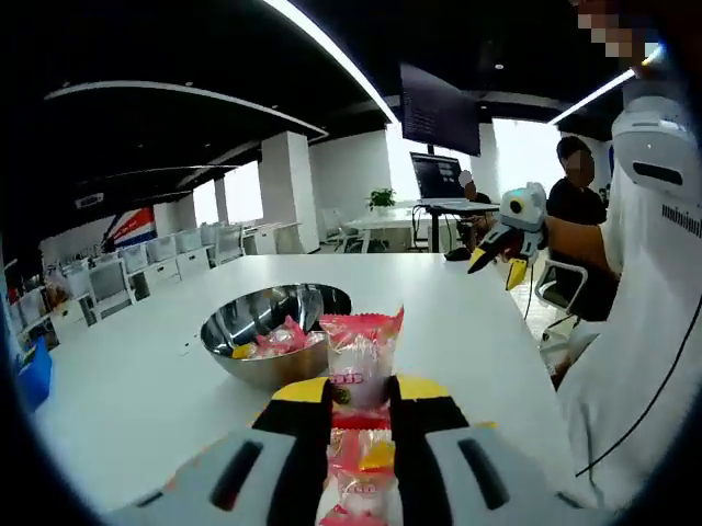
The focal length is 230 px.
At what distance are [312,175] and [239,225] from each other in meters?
3.06

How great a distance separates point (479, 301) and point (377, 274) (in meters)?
0.31

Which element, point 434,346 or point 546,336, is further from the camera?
point 546,336

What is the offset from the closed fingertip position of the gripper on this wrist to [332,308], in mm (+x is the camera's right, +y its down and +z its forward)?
(-35, 9, 199)

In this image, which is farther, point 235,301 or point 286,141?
point 286,141

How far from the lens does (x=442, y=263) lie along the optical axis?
2.289 ft

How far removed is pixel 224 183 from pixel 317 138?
2728 millimetres

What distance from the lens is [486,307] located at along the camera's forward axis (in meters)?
0.40

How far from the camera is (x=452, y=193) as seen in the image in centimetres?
101.1

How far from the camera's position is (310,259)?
0.94m

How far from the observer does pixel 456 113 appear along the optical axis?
0.86 meters

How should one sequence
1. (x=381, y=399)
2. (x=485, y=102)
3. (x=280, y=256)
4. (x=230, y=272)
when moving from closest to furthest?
(x=381, y=399), (x=230, y=272), (x=280, y=256), (x=485, y=102)

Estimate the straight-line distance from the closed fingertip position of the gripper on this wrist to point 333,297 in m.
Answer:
0.21

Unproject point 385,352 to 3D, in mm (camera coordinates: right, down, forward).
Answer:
(12, 40, 104)

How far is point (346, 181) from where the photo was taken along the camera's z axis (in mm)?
4877

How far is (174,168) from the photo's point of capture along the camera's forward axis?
3413 mm

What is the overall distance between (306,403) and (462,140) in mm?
1208

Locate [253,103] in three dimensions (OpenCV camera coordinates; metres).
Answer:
(-1.501, -2.320, 2.420)

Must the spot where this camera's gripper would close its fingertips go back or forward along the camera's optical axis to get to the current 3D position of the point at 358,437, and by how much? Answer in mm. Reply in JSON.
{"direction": "forward", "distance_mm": 37}

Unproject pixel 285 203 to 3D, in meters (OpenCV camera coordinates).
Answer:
(-1.398, -1.202, 4.109)

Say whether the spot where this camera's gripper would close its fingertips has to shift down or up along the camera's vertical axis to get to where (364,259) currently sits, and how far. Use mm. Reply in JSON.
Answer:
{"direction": "up", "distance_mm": 78}

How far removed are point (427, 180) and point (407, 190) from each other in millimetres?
3853

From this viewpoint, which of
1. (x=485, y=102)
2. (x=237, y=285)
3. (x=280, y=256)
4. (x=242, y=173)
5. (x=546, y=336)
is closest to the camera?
(x=237, y=285)

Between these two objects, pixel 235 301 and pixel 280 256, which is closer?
pixel 235 301

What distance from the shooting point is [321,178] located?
197.76 inches

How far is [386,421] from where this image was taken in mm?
89

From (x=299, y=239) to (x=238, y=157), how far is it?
9.029 feet
